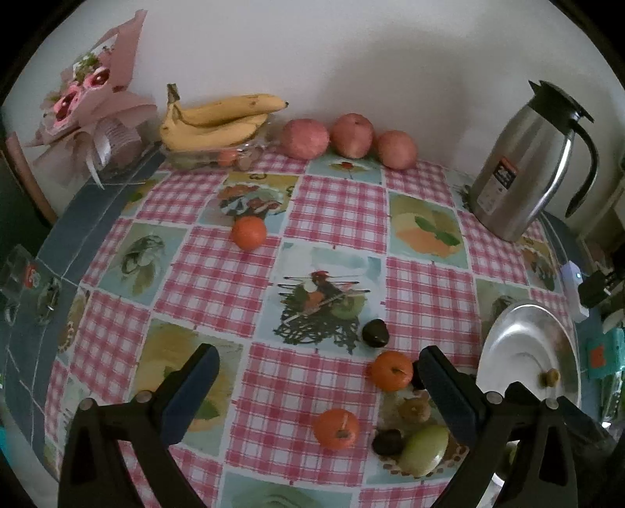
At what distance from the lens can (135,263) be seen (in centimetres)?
24.5

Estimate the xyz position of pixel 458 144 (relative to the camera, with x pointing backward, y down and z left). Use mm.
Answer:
(-345, -246, -268)

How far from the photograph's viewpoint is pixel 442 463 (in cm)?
15.3

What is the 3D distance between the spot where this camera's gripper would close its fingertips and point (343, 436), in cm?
8.9

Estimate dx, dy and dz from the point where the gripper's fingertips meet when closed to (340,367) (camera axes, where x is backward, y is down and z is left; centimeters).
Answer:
(-7.4, 4.8, -2.2)

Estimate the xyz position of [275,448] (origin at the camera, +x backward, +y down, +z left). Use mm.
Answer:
(-163, 147, 34)

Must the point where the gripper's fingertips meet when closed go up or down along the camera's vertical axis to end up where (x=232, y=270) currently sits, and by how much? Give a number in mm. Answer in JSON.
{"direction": "up", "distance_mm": 39}

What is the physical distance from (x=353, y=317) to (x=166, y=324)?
19.3cm

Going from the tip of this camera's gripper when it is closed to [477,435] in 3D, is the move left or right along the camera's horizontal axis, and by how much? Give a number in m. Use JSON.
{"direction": "right", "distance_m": 0.053}

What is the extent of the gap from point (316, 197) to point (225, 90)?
289 mm

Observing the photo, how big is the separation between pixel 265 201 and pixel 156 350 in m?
0.22

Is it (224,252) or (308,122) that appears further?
(308,122)

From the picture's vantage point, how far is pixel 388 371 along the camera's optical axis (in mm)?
179

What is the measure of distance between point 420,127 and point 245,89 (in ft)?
1.05

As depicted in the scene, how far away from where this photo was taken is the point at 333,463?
158 mm

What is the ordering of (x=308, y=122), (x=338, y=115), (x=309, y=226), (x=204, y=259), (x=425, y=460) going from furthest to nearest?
(x=338, y=115) → (x=308, y=122) → (x=309, y=226) → (x=204, y=259) → (x=425, y=460)

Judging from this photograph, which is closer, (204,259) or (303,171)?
(204,259)

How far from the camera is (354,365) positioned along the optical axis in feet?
0.67

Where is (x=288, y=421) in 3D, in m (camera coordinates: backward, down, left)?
(-0.177, 0.126, 0.024)

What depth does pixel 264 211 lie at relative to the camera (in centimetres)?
29.2

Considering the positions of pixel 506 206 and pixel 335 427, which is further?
pixel 506 206

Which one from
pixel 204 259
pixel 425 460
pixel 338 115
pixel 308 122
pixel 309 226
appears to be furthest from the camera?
pixel 338 115

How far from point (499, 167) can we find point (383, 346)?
0.30m

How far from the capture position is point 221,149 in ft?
0.98

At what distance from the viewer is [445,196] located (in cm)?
33.7

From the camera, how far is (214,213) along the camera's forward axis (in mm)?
288
